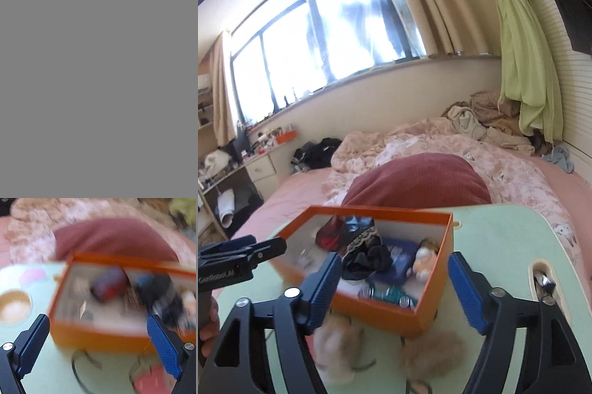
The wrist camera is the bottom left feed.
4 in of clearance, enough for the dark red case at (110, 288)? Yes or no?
yes

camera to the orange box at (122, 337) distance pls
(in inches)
5.1 in

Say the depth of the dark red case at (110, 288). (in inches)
7.7 in

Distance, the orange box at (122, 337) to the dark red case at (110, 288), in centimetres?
8.0 cm

